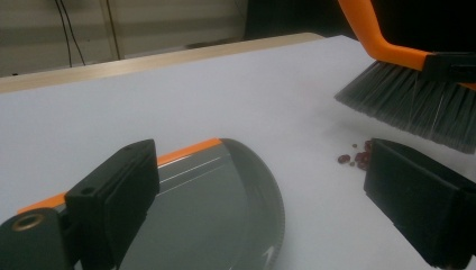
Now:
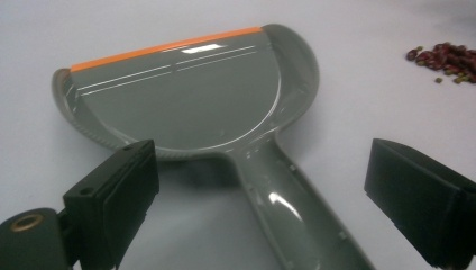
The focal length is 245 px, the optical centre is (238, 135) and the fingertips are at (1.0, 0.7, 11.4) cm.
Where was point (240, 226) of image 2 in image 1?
out of view
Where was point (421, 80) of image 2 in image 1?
[359, 178]
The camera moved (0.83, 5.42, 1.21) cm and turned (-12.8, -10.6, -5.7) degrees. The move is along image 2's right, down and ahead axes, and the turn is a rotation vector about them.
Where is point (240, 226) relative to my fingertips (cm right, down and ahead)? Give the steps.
Match in image 1: out of view, so can't triangulate
Depth by eye ≈ 13.2 cm
Right of the camera = (x - centre x) * depth / focal length = (240 - 238) * 13.2 / 245 = 0.1 cm
Down from the camera = (y - centre y) * depth / focal length = (226 - 135) * 13.2 / 245 = 4.9 cm
From the fingertips = (right, down, depth) - fingertips = (0.1, 4.9, 13.2) - (1.0, 0.7, 11.4) = (-0.9, 4.2, 1.8) cm
Between the fingers? no
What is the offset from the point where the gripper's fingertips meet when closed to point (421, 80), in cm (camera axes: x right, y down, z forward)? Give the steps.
Match in image 1: (359, 178)
Lens distortion: small
Without the rotation = (359, 178) rotated by (12.8, 10.6, 5.7) degrees = (416, 140)
Shift in y = 140 - 80 = 60 px
Pixels from centre = 140 - 135 = 5 px
Depth = (focal length * move down - pixels from centre * move ahead) / shift = (245 * 5.42 - 5 * 1.21) / 60 = (1327.9 - 6.05) / 60 = 1321.85 / 60 = 22.0 cm
Right of the camera ≈ 16.7 cm
Down from the camera ≈ -5.0 cm
From the fingertips = (right, down, depth) - fingertips = (16.7, -5.0, 22.0) - (1.0, 0.7, 11.4) = (15.7, -5.7, 10.6) cm
Between the fingers? no
